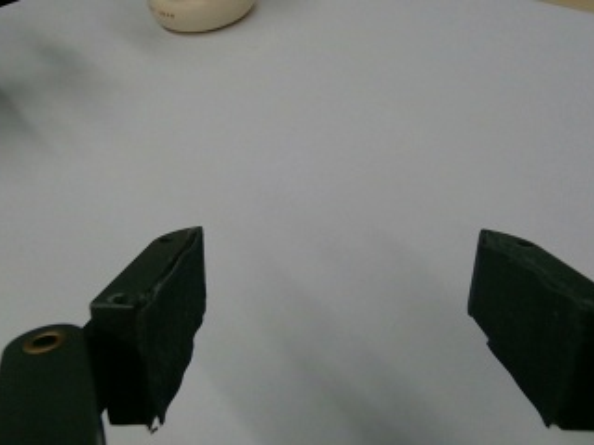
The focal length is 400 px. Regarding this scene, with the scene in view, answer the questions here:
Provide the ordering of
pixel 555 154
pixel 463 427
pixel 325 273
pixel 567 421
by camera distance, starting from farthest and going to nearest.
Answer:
pixel 555 154, pixel 325 273, pixel 463 427, pixel 567 421

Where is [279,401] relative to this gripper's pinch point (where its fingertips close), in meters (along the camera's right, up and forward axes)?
(-0.016, -0.064, 0.046)

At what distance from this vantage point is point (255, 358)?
0.170 m

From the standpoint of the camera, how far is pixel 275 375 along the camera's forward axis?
6.49 inches

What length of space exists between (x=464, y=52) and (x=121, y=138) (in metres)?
0.258

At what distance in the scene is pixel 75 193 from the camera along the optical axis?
0.253 meters

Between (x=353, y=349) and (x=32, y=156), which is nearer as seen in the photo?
(x=353, y=349)

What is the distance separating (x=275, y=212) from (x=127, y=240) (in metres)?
0.083

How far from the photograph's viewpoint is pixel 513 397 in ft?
0.486

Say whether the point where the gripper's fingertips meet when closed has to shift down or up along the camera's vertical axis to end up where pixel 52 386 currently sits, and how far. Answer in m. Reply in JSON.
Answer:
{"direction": "down", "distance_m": 0.016}

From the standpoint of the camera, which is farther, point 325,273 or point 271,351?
point 325,273

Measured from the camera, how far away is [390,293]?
18.2cm

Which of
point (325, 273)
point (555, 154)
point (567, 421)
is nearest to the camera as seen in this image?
point (567, 421)

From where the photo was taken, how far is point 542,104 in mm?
251

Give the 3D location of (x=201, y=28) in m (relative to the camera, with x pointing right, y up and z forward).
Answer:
(-0.085, 0.173, 0.359)

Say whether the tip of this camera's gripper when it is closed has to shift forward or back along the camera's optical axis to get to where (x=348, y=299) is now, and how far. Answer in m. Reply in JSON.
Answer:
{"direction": "forward", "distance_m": 0.070}

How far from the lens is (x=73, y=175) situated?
264 mm

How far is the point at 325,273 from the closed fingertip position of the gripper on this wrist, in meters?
0.082

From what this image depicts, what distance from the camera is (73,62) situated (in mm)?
369

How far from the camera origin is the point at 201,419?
0.157 meters

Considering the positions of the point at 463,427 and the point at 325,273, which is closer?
the point at 463,427

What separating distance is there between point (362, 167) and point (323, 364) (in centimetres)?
11.7

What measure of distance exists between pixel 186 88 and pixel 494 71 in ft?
0.747

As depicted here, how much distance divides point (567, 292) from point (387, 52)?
0.927ft

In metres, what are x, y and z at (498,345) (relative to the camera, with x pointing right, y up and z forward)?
(0.045, -0.028, 0.090)

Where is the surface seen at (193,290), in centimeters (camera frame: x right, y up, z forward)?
(-2.3, -1.5, 9.1)

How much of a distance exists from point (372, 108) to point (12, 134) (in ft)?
0.881
